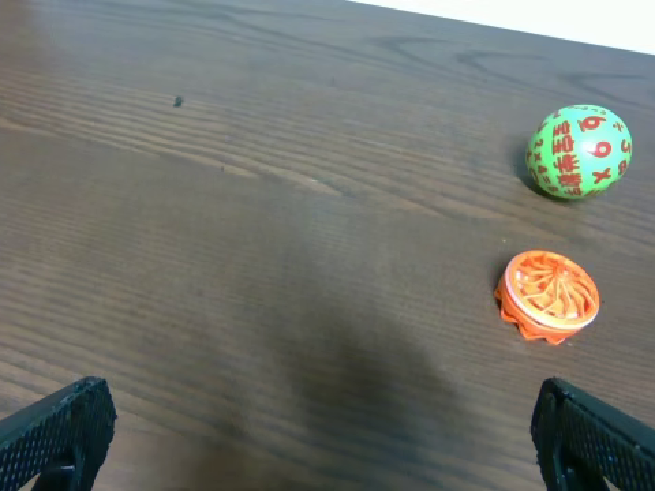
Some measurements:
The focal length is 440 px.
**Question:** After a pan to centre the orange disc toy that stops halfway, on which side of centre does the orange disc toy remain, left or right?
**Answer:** right

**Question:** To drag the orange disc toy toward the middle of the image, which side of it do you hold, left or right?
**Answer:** left

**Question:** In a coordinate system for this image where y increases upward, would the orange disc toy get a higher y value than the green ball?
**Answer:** no

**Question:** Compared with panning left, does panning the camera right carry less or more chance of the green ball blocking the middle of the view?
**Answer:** more

